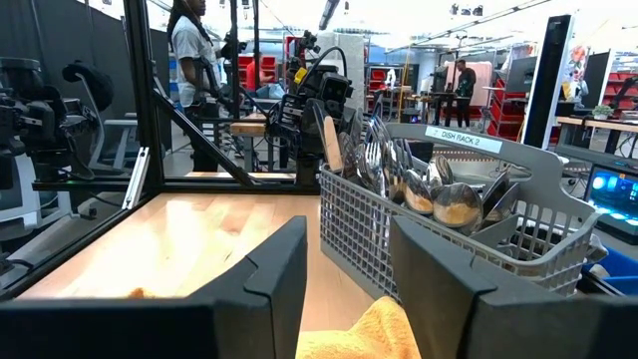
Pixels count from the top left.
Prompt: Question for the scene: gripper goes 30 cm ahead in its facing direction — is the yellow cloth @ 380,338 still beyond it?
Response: no

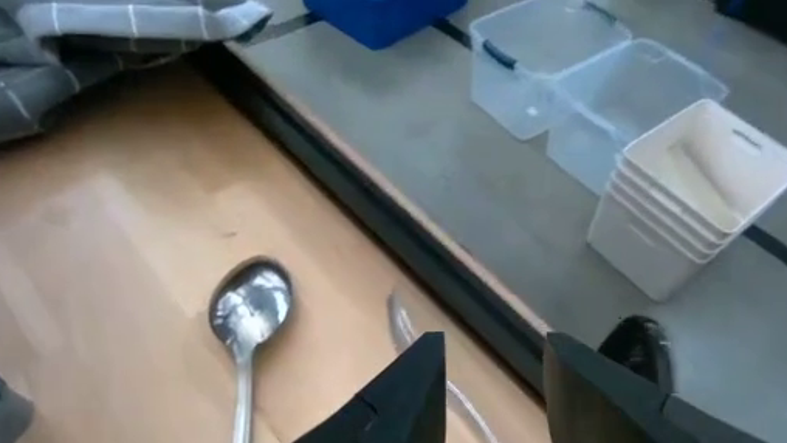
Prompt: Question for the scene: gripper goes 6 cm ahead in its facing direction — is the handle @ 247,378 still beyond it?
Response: yes

